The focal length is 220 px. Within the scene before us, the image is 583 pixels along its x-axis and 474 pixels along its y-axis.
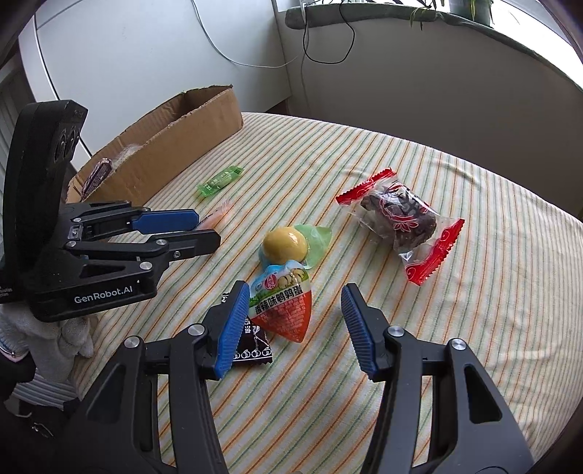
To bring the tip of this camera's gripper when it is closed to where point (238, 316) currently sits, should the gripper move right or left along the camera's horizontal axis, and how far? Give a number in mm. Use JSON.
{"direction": "left", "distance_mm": 26}

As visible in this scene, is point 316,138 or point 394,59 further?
point 394,59

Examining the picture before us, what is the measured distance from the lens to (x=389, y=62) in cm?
41.5

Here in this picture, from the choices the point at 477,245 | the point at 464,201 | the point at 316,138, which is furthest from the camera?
the point at 316,138

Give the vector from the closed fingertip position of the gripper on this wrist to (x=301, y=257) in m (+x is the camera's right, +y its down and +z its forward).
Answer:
(0.004, -0.019, 0.012)

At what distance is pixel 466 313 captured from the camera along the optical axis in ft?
0.340

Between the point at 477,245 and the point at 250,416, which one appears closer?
the point at 250,416

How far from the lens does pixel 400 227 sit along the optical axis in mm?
123

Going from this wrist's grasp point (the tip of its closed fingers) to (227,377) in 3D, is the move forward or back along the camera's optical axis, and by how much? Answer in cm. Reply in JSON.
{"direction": "back", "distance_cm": 2.2}

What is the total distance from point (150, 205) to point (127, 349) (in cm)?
20.8

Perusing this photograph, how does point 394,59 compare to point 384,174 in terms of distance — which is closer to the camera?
point 384,174

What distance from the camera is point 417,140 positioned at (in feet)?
1.753

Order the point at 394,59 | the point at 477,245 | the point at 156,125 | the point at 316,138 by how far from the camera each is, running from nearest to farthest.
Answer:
the point at 477,245, the point at 316,138, the point at 156,125, the point at 394,59

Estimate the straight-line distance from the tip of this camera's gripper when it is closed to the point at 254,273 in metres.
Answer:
0.035

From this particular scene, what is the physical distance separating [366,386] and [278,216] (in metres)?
0.136

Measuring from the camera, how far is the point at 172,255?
0.129m

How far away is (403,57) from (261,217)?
0.552 m

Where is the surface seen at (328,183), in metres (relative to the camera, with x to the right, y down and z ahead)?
(0.031, -0.041, 0.191)

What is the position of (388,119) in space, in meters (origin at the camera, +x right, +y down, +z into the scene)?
(0.273, -0.315, 0.545)

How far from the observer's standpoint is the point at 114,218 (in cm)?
13.4

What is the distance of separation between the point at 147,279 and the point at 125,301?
0.017 meters

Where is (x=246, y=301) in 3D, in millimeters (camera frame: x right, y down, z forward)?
(-24, 37, 111)

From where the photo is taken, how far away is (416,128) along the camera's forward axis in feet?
1.672

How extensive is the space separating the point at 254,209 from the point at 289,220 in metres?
0.034

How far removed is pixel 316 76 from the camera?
1.849 ft

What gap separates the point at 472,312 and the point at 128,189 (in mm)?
324

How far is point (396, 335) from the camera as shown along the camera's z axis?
7.0cm
